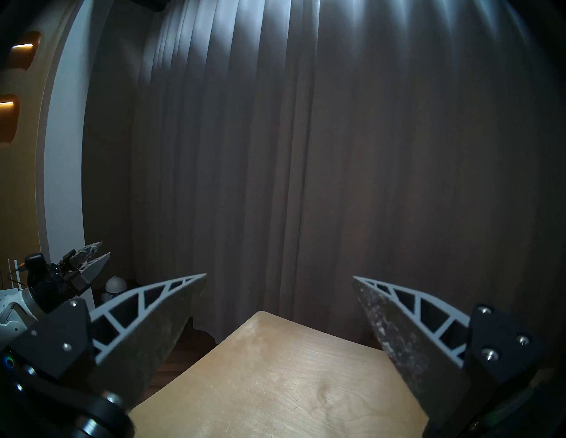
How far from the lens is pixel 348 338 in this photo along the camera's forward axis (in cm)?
105.0

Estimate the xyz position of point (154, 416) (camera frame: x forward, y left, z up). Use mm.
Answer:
(277, 207, -328)

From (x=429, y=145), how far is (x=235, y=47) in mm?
1240

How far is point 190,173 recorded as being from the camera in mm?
1496

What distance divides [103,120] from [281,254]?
1.94 m

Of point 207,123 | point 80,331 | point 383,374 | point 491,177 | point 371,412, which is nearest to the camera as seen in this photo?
point 80,331

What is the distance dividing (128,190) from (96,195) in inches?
12.67

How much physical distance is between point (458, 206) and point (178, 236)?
5.623 feet

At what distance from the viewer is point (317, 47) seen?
38.80 inches

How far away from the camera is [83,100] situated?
92.0 cm

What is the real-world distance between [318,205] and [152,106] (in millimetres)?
1695

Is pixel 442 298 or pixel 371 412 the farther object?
pixel 442 298

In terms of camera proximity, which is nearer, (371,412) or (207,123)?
(371,412)

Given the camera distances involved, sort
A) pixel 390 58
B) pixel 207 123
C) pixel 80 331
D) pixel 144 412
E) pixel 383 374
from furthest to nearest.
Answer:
pixel 207 123 → pixel 390 58 → pixel 383 374 → pixel 144 412 → pixel 80 331

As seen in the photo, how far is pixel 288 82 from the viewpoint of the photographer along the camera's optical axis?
1.06 metres

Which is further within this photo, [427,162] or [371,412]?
[427,162]

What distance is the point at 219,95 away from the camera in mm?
1309

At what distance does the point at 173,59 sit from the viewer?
149.7cm

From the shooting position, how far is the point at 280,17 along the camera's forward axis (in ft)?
3.49

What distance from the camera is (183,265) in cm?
161.7

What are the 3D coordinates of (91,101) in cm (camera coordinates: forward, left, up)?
(148.9, 160.3, 98.9)

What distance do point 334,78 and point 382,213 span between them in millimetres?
682

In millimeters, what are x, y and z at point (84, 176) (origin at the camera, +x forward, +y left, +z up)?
(1571, 1655, 347)
